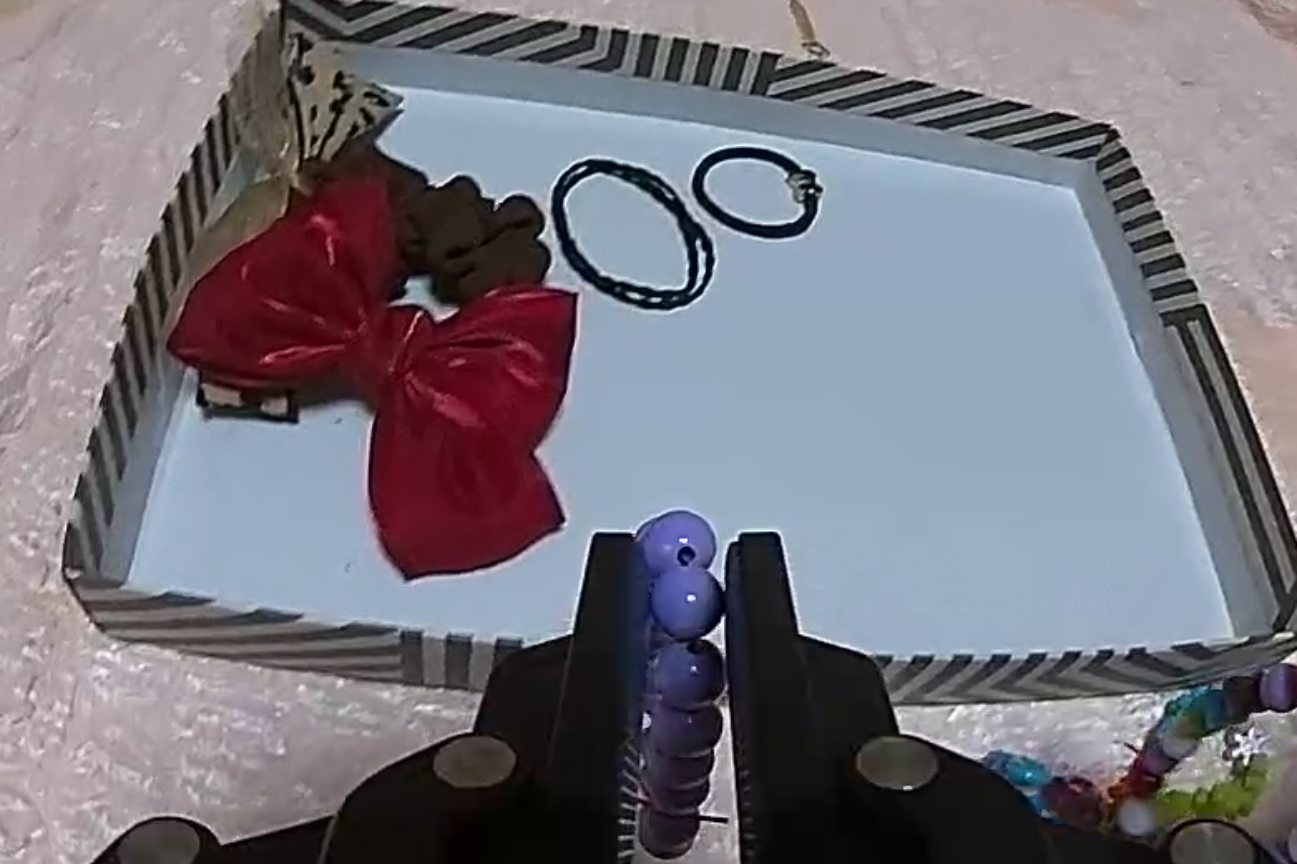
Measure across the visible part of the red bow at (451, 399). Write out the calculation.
Real span ≈ 10.5 cm
Edge pixels: (270, 225), (560, 504)
Span in the image = √((560 - 270)² + (504 - 225)²) = 402 px
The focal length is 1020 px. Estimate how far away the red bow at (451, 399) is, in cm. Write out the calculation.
Distance = focal length × real span / span in the image = 1020 × 10.5 / 402 = 26.6 cm
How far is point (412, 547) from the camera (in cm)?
23.8
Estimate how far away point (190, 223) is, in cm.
26.7
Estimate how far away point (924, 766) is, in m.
0.077
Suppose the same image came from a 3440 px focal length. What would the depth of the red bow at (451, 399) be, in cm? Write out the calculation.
Distance = focal length × real span / span in the image = 3440 × 10.5 / 402 = 89.9 cm
